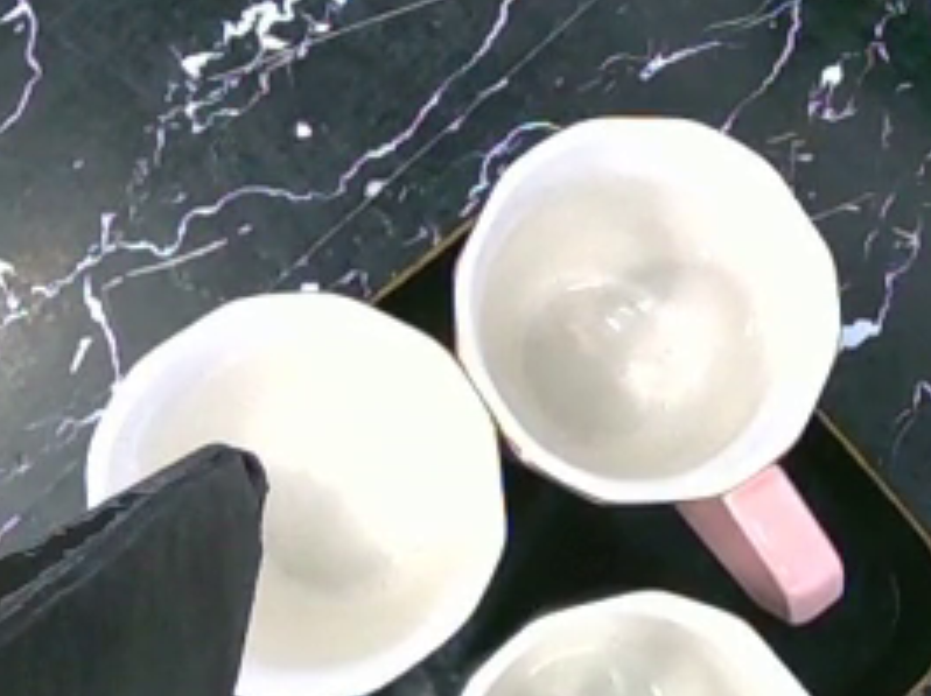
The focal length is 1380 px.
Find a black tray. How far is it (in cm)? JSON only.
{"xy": [866, 655], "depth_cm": 39.9}
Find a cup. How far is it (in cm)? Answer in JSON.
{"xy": [642, 288], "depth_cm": 33.0}
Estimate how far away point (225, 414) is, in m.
0.281
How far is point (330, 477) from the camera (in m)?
0.283
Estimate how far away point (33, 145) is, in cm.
38.9
